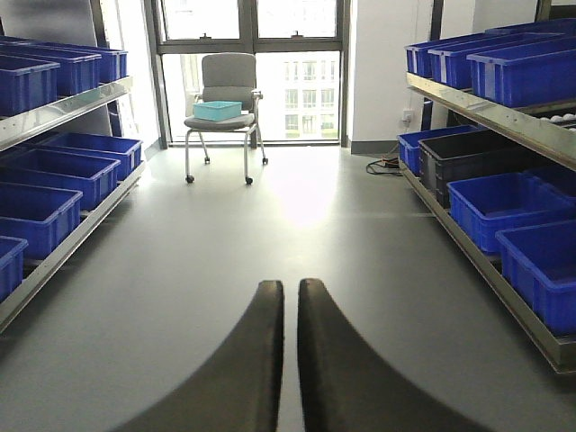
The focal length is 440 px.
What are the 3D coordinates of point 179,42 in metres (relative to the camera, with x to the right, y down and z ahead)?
(-0.958, -1.439, 4.029)

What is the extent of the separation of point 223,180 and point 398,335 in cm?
199.7

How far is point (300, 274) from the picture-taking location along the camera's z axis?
200.3 centimetres

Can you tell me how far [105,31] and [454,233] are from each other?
7.745 feet

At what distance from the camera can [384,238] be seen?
2303mm

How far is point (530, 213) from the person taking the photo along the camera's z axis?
1.559 metres

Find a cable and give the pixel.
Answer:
[382, 164]

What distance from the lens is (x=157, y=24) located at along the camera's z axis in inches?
155.39

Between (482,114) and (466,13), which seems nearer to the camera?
(482,114)

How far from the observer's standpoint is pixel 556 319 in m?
1.199

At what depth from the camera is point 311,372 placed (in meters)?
0.082

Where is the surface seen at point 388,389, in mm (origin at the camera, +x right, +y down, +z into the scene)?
(16, 29, 69)

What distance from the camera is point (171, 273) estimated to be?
6.678ft

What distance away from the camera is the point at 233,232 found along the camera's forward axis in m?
2.435

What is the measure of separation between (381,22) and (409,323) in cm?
260.8

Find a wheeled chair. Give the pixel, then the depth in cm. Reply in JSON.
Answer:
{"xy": [226, 90], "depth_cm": 345.1}

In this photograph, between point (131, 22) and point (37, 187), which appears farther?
point (131, 22)

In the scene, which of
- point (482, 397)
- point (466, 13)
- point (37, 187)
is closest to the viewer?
point (482, 397)

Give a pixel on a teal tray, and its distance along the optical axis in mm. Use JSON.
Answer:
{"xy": [217, 110], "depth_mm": 3137}

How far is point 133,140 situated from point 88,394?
69.30 inches
